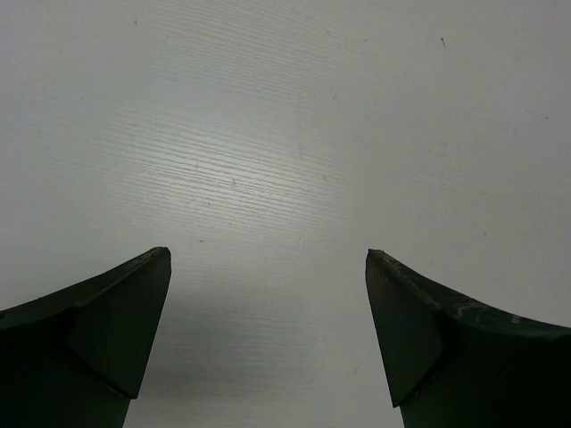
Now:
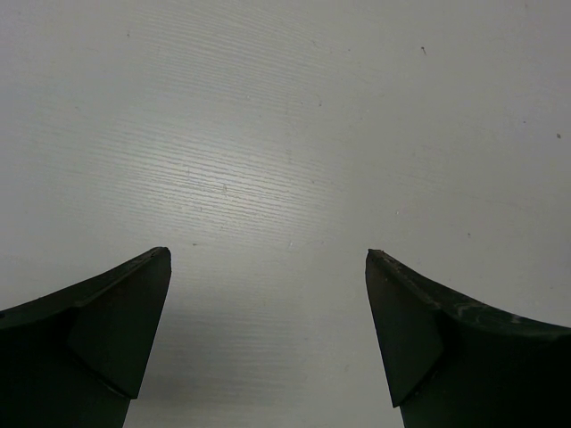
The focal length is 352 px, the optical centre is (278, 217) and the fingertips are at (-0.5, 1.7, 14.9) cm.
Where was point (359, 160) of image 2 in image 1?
[374, 156]
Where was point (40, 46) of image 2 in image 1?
[44, 33]
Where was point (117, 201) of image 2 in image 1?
[123, 195]
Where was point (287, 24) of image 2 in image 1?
[301, 13]
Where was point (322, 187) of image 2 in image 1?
[334, 183]
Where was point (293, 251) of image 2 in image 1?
[303, 249]
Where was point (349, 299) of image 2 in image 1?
[358, 299]
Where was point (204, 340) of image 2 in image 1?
[210, 338]
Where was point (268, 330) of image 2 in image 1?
[275, 329]
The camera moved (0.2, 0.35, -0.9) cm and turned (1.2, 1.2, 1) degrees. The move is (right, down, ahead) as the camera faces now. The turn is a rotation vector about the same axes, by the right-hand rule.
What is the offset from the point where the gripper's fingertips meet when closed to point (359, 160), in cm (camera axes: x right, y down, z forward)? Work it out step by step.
In image 1: (374, 156)
Lens distortion: small
Corrected for the turn = (374, 156) rotated by (-1.2, -1.2, -1) degrees = (365, 162)
Shift in x = 365 - 359 = 6 px, too small to triangulate
Depth ≈ 33.0 cm
Right of the camera = (x - centre x) × depth / focal length = (359 - 278) × 33.0 / 352 = 7.6 cm
Down from the camera = (y - centre y) × depth / focal length = (160 - 217) × 33.0 / 352 = -5.3 cm
From the fingertips = (right, down, depth) - fingertips = (7.6, -5.3, 33.0) - (-0.5, 1.7, 14.9) = (8.1, -7.0, 18.1) cm
Would closing now pinch that exact spot? no
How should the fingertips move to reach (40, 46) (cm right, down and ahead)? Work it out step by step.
In image 1: (44, 33)
Lens distortion: small
Corrected for the turn = (44, 33) rotated by (-1.2, -1.2, -1) degrees = (33, 44)
Shift in x = 33 - 40 = -7 px, too small to triangulate
Depth ≈ 25.8 cm
Right of the camera ≈ -17.7 cm
Down from the camera ≈ -12.7 cm
From the fingertips = (right, down, depth) - fingertips = (-17.7, -12.7, 25.8) - (-0.5, 1.7, 14.9) = (-17.2, -14.4, 10.9) cm
Would closing now pinch that exact spot? no
